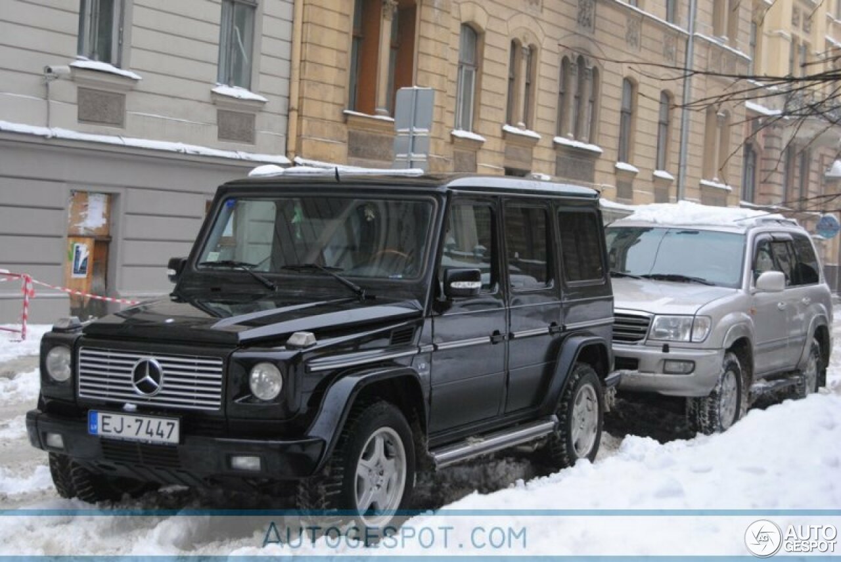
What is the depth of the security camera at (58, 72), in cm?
1564.8
